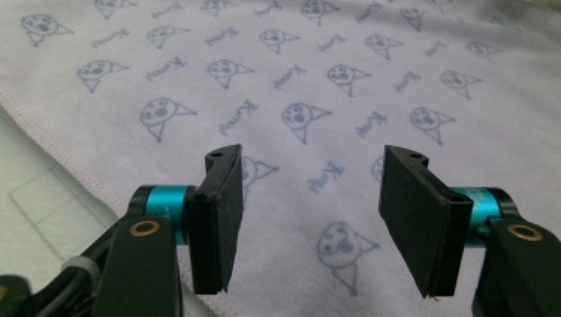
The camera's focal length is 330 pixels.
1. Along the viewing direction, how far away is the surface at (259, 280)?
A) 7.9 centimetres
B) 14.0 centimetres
B
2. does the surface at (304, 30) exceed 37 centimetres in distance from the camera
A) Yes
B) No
B
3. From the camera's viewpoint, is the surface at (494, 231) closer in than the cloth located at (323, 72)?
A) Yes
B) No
A
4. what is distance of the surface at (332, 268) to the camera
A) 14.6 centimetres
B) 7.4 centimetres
A
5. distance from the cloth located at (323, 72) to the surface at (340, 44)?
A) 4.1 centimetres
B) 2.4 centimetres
A
